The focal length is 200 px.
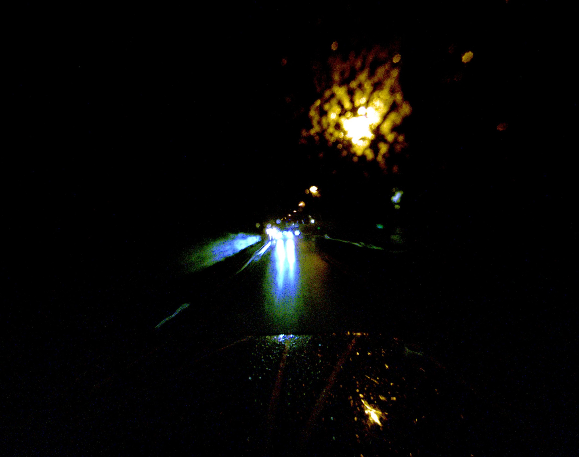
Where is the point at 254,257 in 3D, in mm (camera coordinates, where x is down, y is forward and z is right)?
(1450, 11185, -1971)

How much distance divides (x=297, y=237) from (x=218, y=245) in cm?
2366

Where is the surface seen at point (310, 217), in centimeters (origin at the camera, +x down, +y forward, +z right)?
(-320, 4881, 469)

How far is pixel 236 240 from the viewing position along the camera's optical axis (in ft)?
40.8

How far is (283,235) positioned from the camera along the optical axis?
2906 cm

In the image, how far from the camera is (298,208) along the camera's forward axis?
3717 cm

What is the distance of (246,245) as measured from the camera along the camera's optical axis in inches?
589

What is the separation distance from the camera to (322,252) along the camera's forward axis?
43.1 feet

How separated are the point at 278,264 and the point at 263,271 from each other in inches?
55.3

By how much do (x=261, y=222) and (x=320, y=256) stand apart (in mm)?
16152

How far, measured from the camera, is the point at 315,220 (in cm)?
4434

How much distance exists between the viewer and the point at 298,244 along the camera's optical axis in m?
19.8

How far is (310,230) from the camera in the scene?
49.9 metres

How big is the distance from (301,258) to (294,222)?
217 ft

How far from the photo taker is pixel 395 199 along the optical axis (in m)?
12.7

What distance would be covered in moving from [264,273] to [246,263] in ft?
6.65

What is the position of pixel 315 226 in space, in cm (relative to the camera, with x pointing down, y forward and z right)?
(-96, 4468, 543)

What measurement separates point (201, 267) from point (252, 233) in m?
11.7
